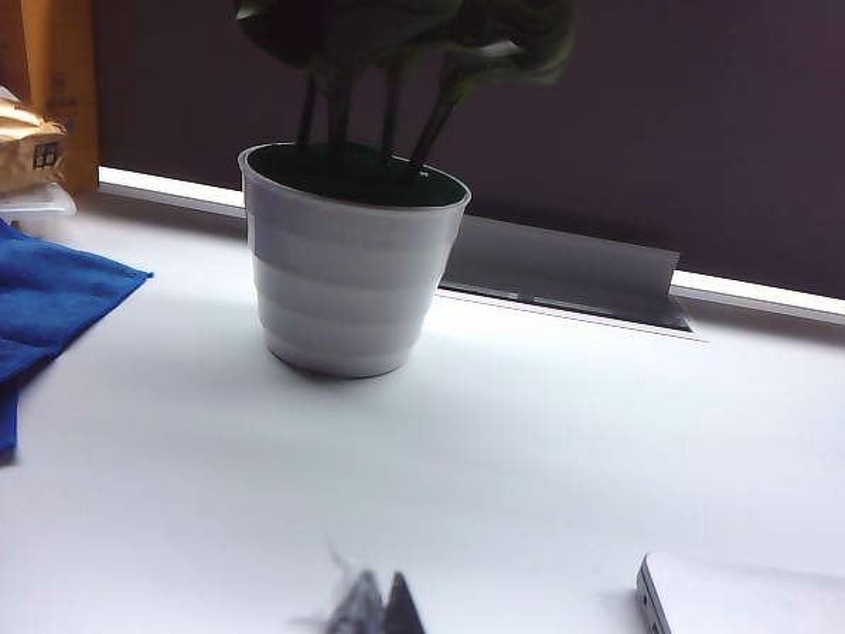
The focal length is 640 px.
Q: hmm, the blue cloth near (34, 317)... left of my hand or right?
A: left
Q: How far back from the lens is the blue cloth near (34, 317), in metres?
A: 0.439
